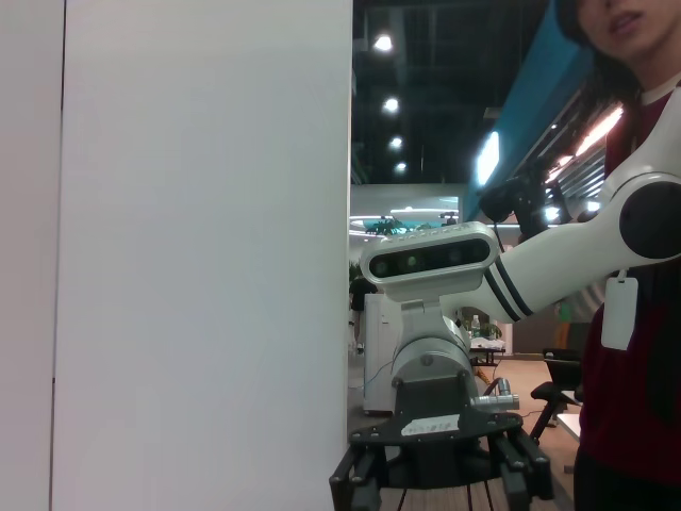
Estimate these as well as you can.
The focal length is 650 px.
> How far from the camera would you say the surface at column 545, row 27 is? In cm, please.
About 425.0 centimeters
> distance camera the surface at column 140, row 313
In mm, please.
About 911 millimeters
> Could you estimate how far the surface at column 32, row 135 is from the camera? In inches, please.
About 35.0 inches
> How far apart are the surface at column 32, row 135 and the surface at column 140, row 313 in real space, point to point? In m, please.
About 0.282 meters
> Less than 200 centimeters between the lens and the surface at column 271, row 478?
Yes
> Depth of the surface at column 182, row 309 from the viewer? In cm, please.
About 90.1 centimeters
